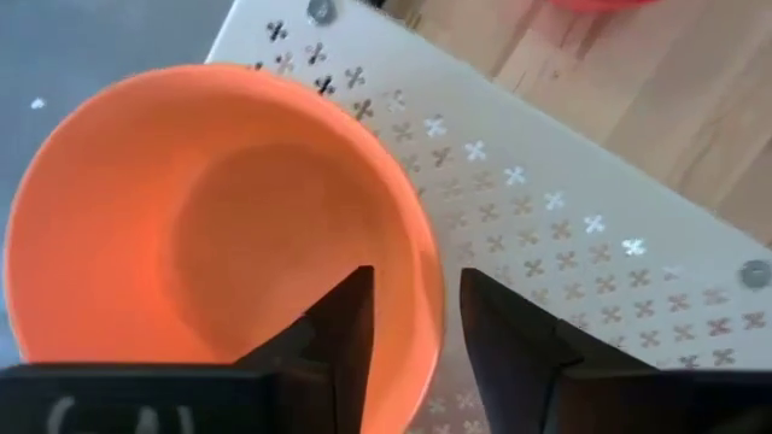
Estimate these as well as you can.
Is the orange mini bowl at 206,229 less than 3.9 cm from where the fingers end?
No.
